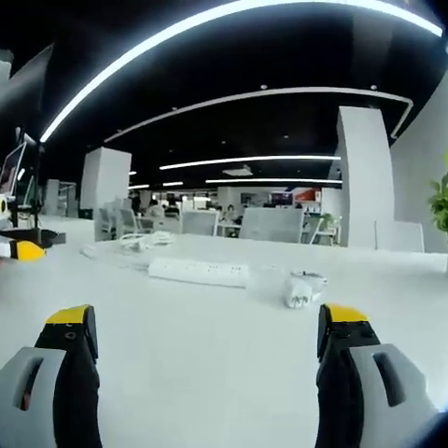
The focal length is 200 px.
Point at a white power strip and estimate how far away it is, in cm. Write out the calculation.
Pixel: (192, 271)
Opposite edges: (148, 267), (249, 277)
Size in pixels = sqrt((249 - 148)^2 + (277 - 267)^2) = 101 px
True size ≈ 20.2 cm
Depth = focal length * true size / size in pixels = 200 * 20.2 / 101 = 40.0 cm
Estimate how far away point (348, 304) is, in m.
0.24
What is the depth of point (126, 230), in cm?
334.8
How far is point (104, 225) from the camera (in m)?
4.07
